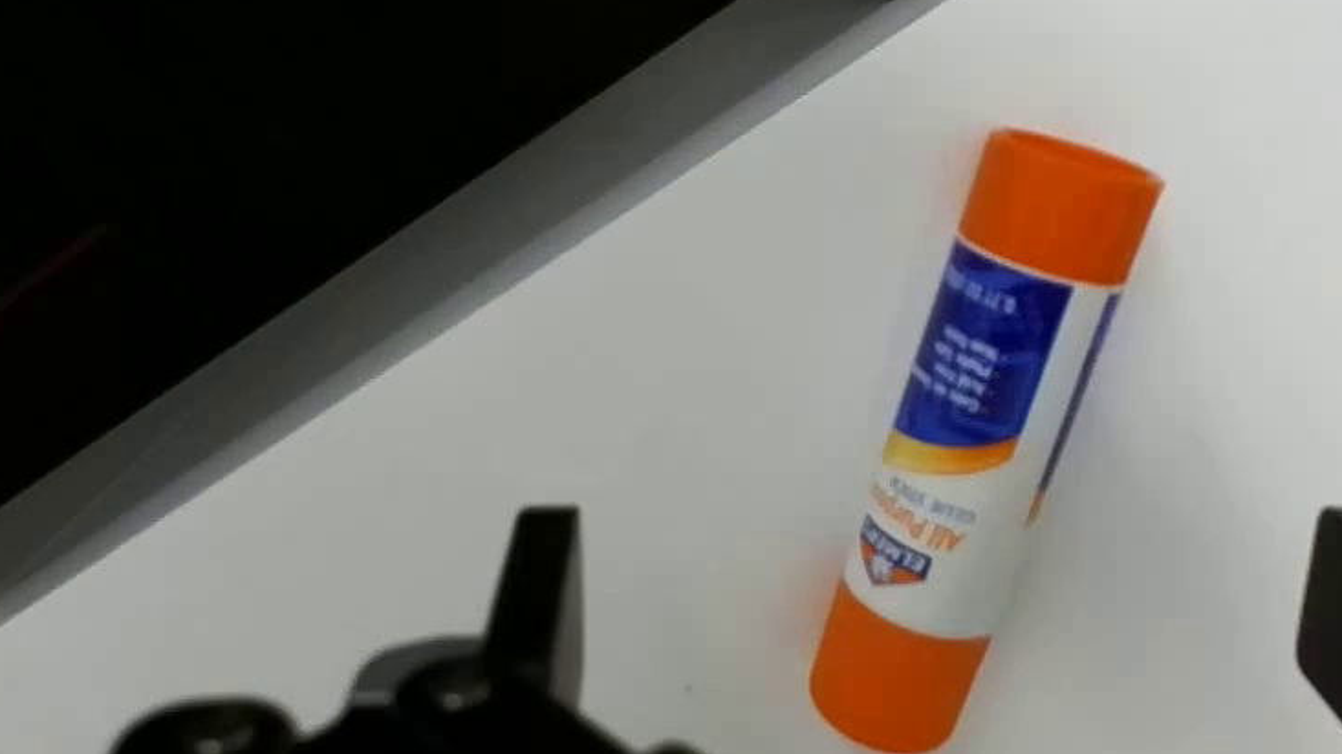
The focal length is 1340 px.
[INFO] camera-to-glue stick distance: 7.8 inches
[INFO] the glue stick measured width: 1.0 inches
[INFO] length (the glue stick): 4.0 inches
